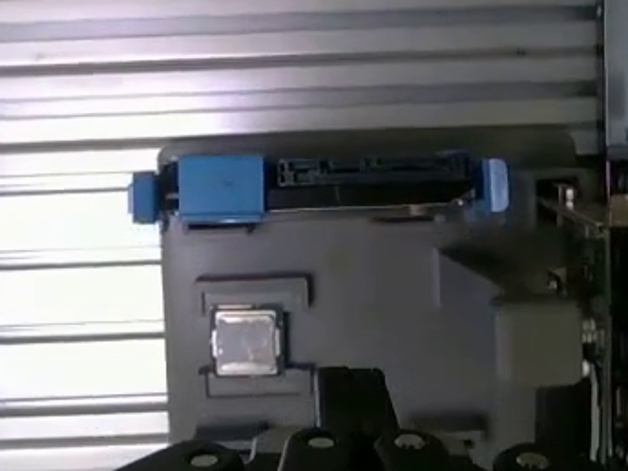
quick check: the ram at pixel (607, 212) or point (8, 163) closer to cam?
the ram at pixel (607, 212)
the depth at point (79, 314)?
38.0 cm
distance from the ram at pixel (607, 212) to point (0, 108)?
29.4 cm
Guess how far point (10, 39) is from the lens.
36.3 cm
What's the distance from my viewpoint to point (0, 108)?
36.7 cm
